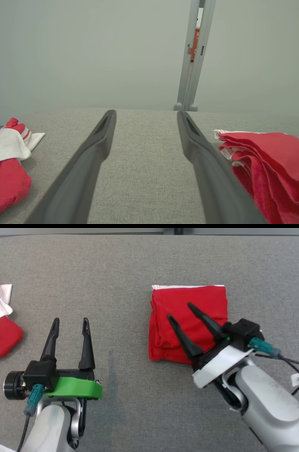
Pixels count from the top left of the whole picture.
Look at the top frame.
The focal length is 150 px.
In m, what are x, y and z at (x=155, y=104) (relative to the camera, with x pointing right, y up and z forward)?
(0.029, 0.036, 0.728)

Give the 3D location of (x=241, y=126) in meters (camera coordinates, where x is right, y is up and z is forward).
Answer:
(0.213, -0.033, 0.359)

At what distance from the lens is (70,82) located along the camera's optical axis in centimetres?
65.6

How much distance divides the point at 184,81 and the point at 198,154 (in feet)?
2.07

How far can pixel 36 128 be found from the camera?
1.044 feet

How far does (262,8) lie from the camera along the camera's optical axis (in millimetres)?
524

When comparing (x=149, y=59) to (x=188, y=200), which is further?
(x=149, y=59)

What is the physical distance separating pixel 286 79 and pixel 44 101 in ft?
3.63

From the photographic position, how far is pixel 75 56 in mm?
601

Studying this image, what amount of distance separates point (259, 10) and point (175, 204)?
68.3 centimetres

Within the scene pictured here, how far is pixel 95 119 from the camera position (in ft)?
1.16

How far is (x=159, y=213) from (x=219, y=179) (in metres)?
0.16

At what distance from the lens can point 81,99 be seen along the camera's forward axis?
0.70m

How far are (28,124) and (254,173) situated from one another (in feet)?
1.42

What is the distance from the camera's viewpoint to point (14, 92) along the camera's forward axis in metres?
0.67

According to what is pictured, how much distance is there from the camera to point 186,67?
2.114 ft

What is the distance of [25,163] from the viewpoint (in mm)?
235

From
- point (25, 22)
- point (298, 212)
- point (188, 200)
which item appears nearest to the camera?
point (298, 212)

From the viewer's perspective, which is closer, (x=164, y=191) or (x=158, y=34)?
(x=164, y=191)

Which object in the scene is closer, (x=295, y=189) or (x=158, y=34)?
(x=295, y=189)

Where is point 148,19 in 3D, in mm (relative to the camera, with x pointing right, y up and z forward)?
(-4, 344, 545)

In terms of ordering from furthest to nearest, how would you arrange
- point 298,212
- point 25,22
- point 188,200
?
point 25,22 → point 188,200 → point 298,212

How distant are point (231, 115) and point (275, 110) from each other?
50.4cm
